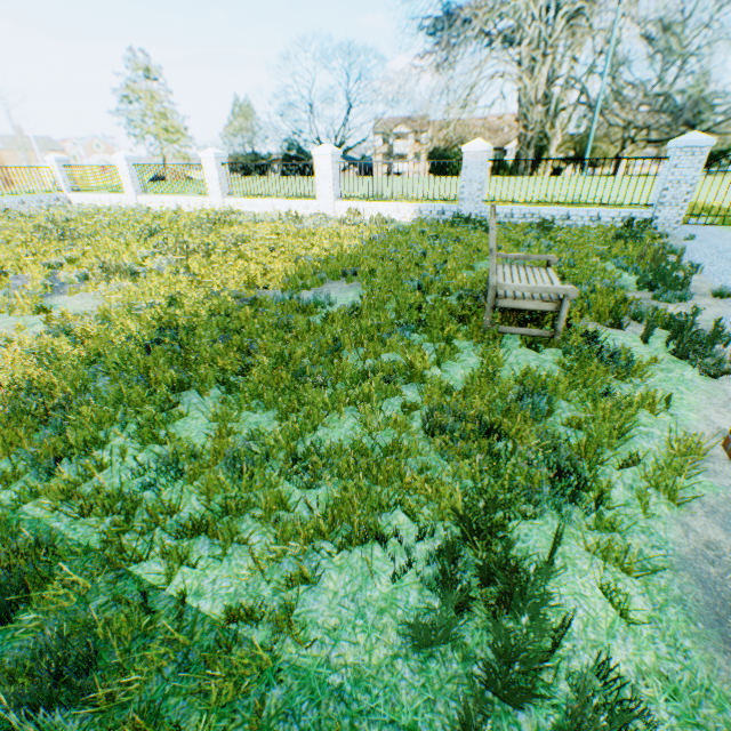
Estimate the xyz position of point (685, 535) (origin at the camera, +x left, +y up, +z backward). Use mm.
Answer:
(-1931, -1022, -2203)

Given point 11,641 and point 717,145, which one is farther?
point 717,145

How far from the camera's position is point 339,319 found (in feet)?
15.7

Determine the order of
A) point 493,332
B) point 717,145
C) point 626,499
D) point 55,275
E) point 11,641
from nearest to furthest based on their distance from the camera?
point 11,641 → point 626,499 → point 493,332 → point 55,275 → point 717,145

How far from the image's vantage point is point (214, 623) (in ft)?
5.75

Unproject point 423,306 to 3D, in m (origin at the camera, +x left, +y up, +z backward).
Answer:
(-0.85, 0.86, -5.36)

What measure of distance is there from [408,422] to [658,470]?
1846mm

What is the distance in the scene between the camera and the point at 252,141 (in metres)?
54.7

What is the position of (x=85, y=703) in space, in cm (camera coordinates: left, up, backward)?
(114, -137, -149)

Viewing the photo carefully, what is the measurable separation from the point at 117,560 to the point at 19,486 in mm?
1258

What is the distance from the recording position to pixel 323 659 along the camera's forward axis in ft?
5.50

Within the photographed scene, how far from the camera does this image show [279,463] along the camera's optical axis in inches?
109

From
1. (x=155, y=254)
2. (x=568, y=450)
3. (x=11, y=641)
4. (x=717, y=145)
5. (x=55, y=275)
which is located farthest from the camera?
(x=717, y=145)

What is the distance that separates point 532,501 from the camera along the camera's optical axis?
7.86ft

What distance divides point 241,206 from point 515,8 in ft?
183

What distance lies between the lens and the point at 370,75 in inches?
2068

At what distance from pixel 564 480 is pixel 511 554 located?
797 millimetres

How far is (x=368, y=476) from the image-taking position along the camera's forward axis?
8.44ft

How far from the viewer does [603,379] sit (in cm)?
360

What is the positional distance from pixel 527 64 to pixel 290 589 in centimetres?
6850

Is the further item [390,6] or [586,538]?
[390,6]

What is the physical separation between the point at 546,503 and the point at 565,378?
161 centimetres

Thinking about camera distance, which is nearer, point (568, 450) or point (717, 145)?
point (568, 450)
